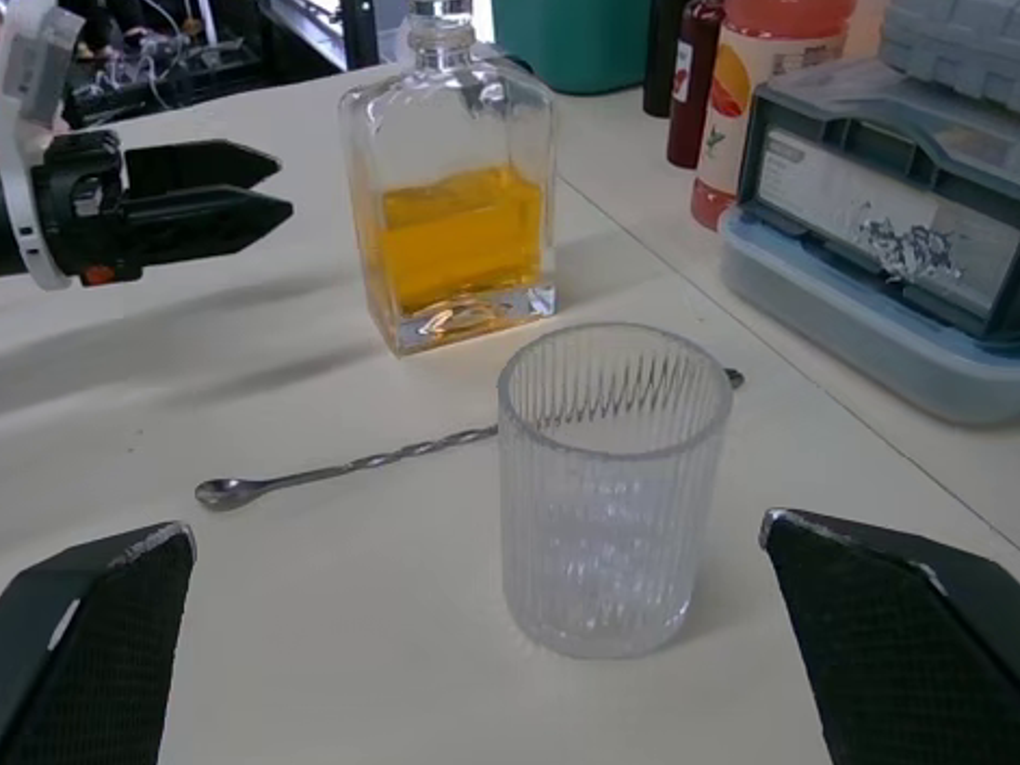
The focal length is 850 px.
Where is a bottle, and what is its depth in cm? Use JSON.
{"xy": [447, 139], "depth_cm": 39.2}
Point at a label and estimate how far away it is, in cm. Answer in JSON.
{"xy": [750, 59], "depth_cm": 43.4}
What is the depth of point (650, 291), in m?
0.459
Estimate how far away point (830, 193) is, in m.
0.390
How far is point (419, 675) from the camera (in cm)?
29.1
